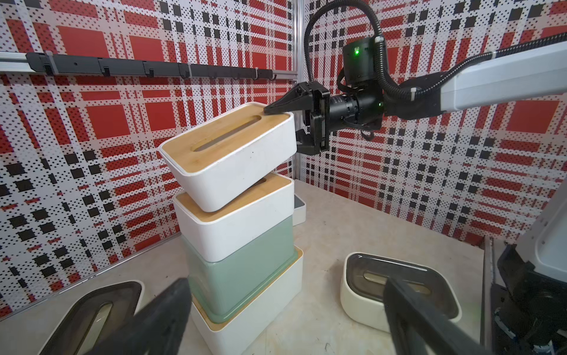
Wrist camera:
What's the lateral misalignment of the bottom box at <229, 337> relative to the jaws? 8.8 cm to the left
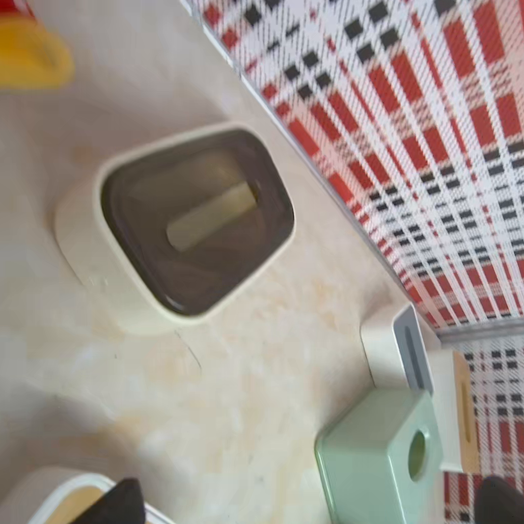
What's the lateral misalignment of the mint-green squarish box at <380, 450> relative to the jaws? 8.3 cm to the right
